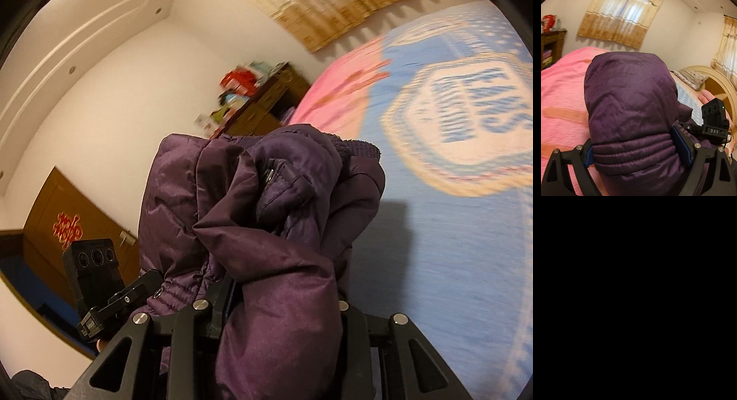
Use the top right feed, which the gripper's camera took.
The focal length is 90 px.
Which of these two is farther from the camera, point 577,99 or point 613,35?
point 613,35

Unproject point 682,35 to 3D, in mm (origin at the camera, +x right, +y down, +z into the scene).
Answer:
(1170, -1705, 1900)

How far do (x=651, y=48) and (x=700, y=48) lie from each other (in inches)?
45.45

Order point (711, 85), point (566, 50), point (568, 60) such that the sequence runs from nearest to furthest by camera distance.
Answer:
point (568, 60) → point (711, 85) → point (566, 50)

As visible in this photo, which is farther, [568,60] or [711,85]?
[711,85]

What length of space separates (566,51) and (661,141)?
7.934 ft

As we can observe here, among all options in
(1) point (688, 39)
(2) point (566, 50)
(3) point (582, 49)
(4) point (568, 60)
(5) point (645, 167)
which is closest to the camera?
(5) point (645, 167)

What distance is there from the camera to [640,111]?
7.6 cm

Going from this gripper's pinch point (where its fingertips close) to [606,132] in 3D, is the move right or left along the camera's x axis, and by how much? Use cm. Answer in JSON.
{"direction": "left", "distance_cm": 2.4}

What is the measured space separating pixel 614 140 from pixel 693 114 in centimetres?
64.6

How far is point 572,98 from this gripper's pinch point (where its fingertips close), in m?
0.246

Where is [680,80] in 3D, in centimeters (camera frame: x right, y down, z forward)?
(63.1, -26.9, 131.1)

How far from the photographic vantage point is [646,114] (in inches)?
3.05

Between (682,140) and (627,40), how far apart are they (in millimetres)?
2115

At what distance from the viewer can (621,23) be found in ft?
4.729

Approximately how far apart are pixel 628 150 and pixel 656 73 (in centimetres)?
8.0

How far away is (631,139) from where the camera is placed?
0.067 metres

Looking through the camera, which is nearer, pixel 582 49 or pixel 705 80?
pixel 582 49

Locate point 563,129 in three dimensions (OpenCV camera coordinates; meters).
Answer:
(-0.189, 0.077, 0.164)

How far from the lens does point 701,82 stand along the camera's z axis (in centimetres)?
130.5

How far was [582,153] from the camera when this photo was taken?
61mm

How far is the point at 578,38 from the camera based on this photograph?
1.366 meters

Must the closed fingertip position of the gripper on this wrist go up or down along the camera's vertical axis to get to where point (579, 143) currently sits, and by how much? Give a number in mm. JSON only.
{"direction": "down", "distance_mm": 62}

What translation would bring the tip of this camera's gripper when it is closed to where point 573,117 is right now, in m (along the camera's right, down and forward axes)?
(-0.174, 0.011, 0.073)

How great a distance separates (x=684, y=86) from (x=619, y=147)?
4.046ft

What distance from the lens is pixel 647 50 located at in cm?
202.9

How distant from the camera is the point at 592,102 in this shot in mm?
82
